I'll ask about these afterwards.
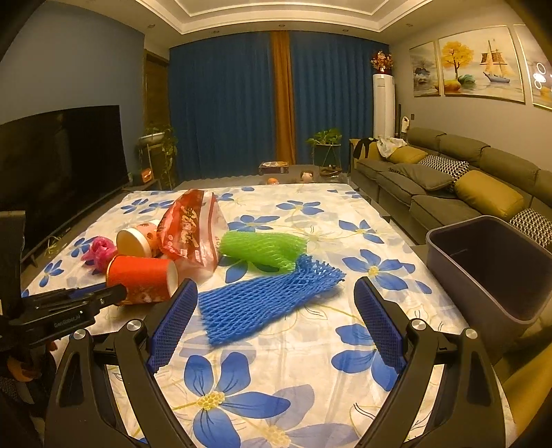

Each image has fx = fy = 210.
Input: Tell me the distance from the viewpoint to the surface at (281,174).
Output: About 1.69 metres
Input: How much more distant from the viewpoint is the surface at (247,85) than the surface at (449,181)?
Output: About 1.37 metres
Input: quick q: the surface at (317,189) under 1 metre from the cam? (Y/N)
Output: Y
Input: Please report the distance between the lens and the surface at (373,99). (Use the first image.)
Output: About 2.57 metres
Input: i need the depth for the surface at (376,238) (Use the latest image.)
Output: About 0.34 metres
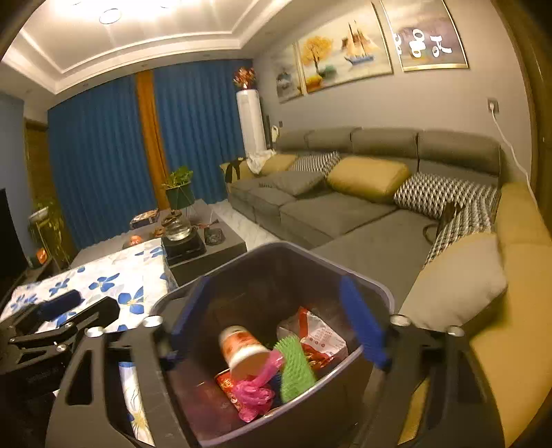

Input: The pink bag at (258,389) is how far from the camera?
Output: About 0.21 metres
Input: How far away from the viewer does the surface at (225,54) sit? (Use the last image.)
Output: About 2.43 metres
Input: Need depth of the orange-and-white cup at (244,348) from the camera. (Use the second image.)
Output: About 0.25 metres
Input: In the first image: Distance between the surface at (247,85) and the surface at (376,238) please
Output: About 3.14 metres
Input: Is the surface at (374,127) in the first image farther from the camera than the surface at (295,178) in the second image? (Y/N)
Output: Y
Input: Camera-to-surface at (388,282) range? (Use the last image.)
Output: About 0.60 metres
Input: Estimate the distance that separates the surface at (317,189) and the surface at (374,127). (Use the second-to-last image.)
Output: About 2.96 metres
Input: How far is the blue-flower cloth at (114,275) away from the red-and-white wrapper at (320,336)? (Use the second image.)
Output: About 0.48 metres
